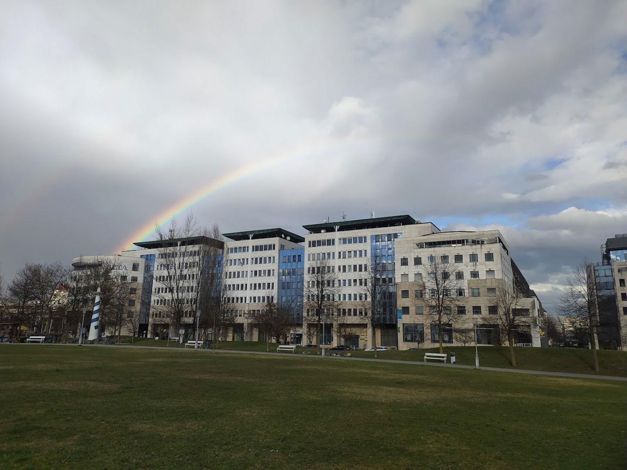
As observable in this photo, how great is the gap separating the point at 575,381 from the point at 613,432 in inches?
894

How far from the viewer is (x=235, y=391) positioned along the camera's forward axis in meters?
18.5

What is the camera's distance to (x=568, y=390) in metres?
25.7

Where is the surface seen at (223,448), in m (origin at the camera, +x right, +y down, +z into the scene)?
(-2.10, 4.95, 9.78)

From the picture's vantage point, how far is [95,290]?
246ft

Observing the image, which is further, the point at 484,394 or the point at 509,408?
the point at 484,394

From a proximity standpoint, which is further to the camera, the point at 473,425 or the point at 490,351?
the point at 490,351

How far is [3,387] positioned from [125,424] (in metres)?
8.73

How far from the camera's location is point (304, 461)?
913cm

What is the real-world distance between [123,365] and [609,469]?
26931mm

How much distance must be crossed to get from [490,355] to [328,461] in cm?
5517

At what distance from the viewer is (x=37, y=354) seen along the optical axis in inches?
1335

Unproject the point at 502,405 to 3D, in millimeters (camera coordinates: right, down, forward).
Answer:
(8003, 7246, 17859)

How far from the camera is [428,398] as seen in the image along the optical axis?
18828 mm

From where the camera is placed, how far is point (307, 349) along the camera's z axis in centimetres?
6944

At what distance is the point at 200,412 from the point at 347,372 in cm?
1891

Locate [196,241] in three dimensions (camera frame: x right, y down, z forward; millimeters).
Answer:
(-22078, 1270, 79250)

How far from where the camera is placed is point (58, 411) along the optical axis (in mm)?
12617

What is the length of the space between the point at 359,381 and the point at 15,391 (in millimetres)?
17020

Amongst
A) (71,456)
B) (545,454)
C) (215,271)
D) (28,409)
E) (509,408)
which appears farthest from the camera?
(215,271)

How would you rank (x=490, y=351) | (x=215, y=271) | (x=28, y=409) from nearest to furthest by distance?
1. (x=28, y=409)
2. (x=490, y=351)
3. (x=215, y=271)

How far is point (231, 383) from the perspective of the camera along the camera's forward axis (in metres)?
20.9
